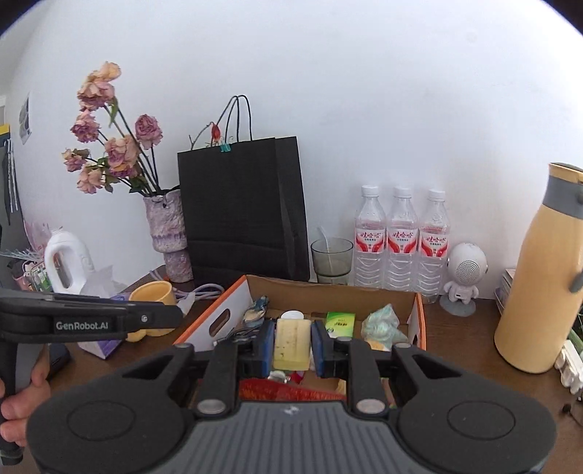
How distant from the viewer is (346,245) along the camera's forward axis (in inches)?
21.99

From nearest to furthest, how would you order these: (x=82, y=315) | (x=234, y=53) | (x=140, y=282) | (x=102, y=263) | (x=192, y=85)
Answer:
1. (x=82, y=315)
2. (x=234, y=53)
3. (x=192, y=85)
4. (x=140, y=282)
5. (x=102, y=263)

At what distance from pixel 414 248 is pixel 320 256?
0.593ft

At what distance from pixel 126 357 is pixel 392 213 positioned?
0.566 meters

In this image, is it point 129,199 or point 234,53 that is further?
point 129,199

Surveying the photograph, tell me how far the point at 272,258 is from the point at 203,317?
176 mm

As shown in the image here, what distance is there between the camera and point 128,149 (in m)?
0.456

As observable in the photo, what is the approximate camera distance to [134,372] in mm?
69

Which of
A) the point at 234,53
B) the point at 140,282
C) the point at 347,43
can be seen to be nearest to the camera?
the point at 347,43

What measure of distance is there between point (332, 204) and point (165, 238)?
1.323 feet

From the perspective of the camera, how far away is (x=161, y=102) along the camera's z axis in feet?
1.920

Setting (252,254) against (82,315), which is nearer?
(82,315)

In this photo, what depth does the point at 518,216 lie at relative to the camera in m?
0.398

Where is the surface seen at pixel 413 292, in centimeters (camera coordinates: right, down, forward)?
(20.3, 5.1, 42.3)

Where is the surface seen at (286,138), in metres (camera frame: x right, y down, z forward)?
(-0.010, -0.234, 0.474)

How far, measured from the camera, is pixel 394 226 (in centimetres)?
47.2

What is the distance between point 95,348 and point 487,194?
806 mm

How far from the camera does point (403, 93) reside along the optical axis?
1.312 feet

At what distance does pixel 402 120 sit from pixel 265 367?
1.635 feet

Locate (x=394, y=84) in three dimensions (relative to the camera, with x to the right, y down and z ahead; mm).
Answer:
(189, -330, 398)

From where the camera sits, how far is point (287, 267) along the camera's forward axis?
1.685ft

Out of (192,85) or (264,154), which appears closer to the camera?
(264,154)

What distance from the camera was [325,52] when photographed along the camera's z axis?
16.26 inches
